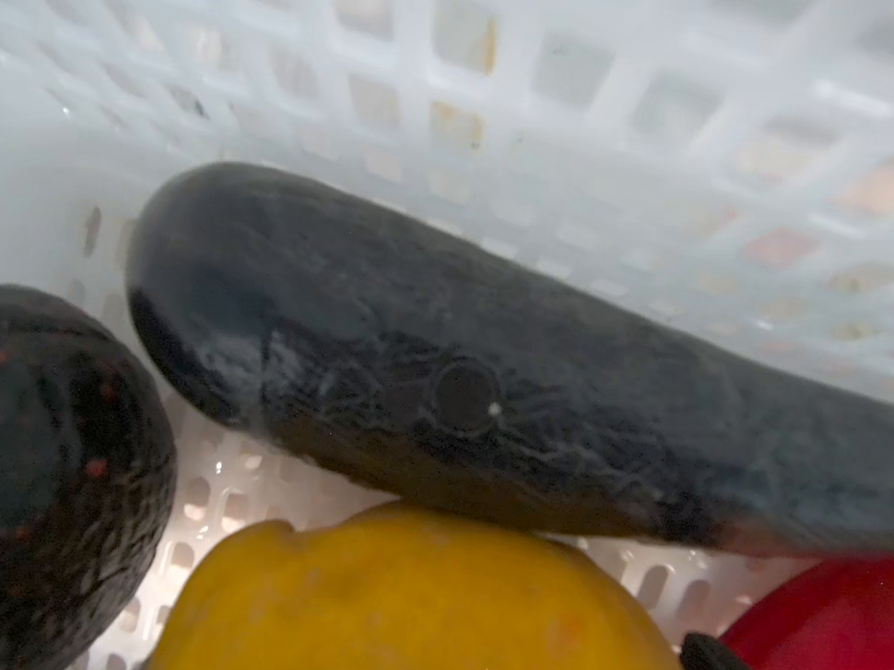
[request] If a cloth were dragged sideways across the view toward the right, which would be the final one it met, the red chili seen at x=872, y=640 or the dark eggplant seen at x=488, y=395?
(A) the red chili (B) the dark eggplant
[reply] (A)
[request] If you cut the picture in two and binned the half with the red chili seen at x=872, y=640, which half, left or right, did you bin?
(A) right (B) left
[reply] (A)
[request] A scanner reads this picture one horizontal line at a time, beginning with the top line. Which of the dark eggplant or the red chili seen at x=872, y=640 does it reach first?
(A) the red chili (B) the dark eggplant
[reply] (B)
